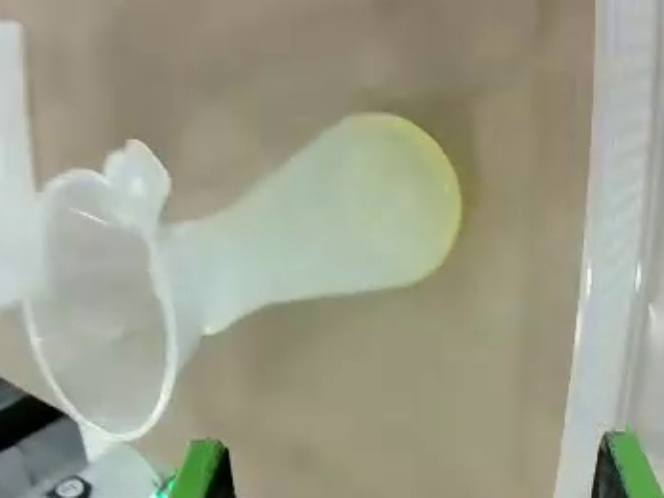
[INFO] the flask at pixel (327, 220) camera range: 32 centimeters.
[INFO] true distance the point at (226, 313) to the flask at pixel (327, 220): 7 centimeters.
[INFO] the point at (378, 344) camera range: 45 centimeters.
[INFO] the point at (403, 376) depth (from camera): 45 centimeters.
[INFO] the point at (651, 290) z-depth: 34 centimeters.
